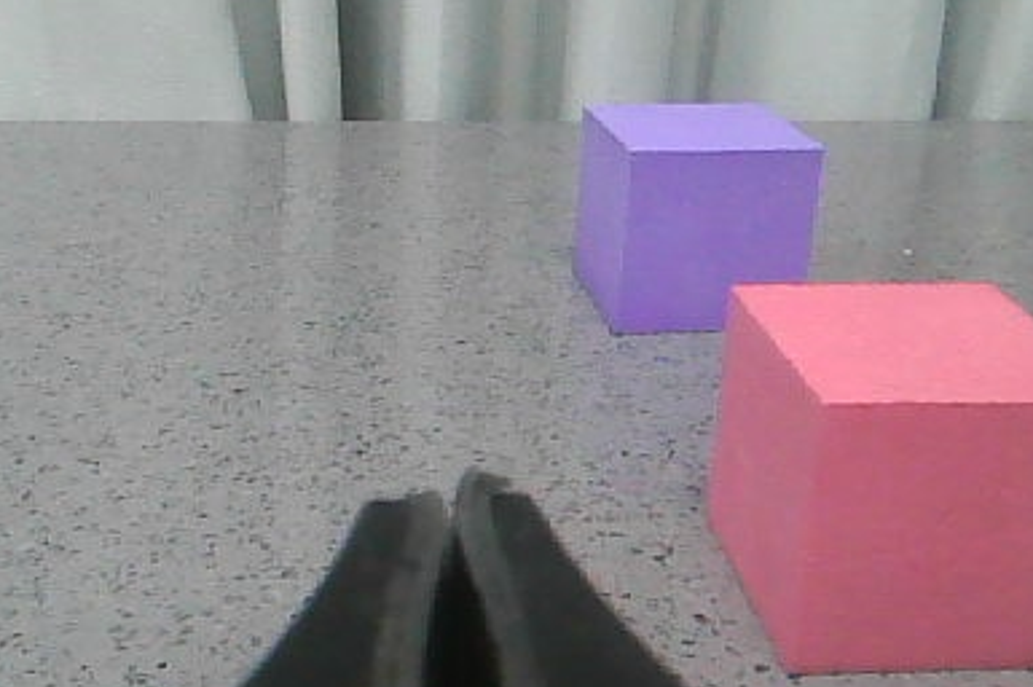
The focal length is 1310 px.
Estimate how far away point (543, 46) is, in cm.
69.2
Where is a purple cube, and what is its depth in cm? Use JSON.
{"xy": [696, 210], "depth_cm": 40.0}
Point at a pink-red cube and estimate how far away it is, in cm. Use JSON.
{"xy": [918, 470], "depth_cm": 24.3}
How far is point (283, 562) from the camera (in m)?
0.289
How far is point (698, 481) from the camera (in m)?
0.327
